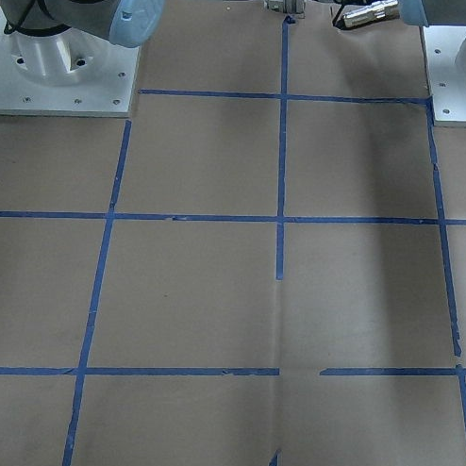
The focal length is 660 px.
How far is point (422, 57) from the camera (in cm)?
114.9
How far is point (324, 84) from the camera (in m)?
1.107
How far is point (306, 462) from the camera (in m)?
0.798
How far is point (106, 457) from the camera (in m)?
0.794
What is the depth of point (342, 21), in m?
1.168
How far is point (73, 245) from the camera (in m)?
0.935
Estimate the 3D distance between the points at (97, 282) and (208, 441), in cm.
27.8
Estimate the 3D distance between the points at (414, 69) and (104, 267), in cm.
62.1
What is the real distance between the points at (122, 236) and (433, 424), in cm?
50.7
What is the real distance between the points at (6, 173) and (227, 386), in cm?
48.8
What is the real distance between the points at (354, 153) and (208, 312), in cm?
34.9
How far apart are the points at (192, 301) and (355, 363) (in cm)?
23.8
